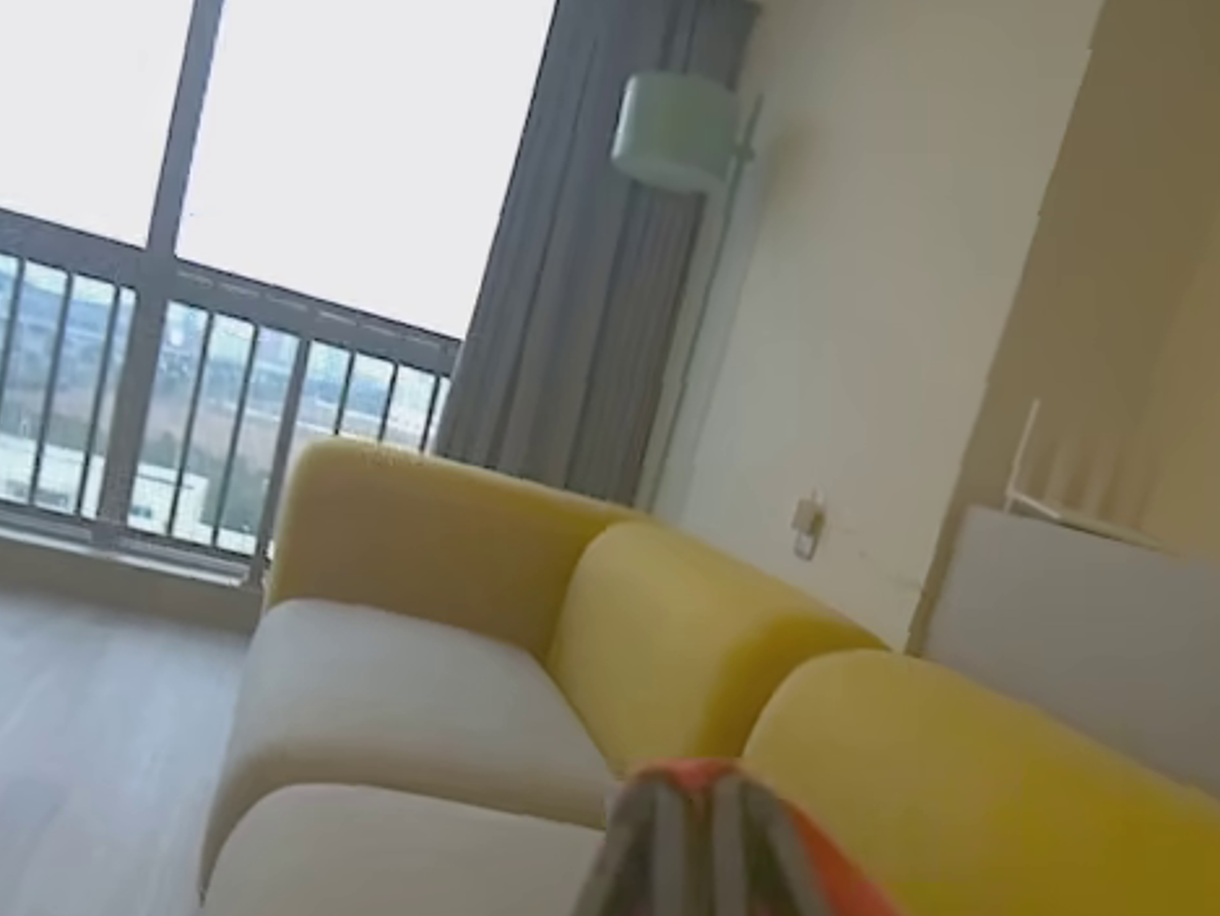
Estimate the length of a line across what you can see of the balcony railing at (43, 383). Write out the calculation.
True span ≈ 73.4 cm
Edge pixels: (7, 516), (85, 235)
Span in the image = √((85 − 7)² + (516 − 235)²) = 292 px
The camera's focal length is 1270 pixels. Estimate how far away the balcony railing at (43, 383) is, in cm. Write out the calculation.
Depth = focal length × true span / span in the image = 1270 × 73.4 / 292 = 319.2 cm
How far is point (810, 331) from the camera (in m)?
2.481
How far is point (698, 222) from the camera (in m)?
3.410
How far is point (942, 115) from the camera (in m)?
2.186
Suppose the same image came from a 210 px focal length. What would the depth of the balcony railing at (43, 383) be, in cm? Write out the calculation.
Depth = focal length × true span / span in the image = 210 × 73.4 / 292 = 52.8 cm
